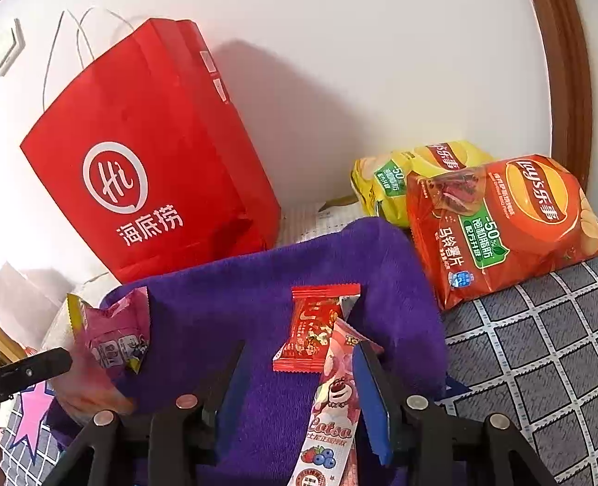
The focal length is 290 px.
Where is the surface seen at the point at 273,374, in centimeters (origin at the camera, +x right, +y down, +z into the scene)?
(-1.9, 9.4, 18.9)

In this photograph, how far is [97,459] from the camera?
0.132ft

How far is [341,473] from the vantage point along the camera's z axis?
96 millimetres

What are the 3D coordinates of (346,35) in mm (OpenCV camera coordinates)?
(54, -246, 269)

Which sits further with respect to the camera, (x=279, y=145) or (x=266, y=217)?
(x=279, y=145)

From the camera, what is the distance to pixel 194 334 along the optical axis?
249mm

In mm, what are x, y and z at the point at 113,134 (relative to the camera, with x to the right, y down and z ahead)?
(-170, -106, 211)

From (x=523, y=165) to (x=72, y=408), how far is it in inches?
16.26

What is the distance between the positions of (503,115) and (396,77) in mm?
173

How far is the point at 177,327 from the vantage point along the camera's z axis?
0.863 feet

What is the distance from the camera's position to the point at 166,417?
60 mm

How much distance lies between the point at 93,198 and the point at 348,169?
0.314m

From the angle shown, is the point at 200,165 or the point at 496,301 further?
the point at 200,165

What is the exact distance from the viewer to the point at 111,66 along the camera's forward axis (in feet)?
0.566

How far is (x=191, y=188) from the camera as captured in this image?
0.251m

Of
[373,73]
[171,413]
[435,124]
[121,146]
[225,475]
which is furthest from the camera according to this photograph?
[435,124]

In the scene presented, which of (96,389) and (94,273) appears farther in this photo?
(94,273)

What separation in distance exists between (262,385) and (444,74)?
39.7 cm

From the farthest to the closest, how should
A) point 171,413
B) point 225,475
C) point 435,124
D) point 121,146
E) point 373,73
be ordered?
point 435,124 → point 373,73 → point 121,146 → point 225,475 → point 171,413

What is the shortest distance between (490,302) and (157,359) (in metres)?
0.296

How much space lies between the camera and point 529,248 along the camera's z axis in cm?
16.1

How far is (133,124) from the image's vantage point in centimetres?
20.8

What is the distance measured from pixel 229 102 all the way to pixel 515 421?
0.380 m
